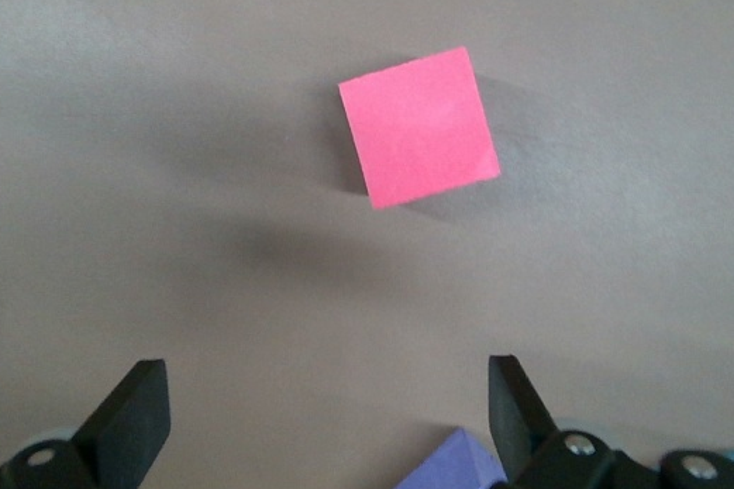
Does forward motion of 200 mm put the gripper's fingertips on the far side of the point level with the purple block at pixel <461, 469>?
Answer:
yes
Which vertical image direction gets the gripper lined up with the plain pale pink foam cube at pixel <416, 117>?
Answer:
up
Can you tell me which way the gripper should slide sideways to line up with the plain pale pink foam cube at pixel <416, 117>?
Answer:
right
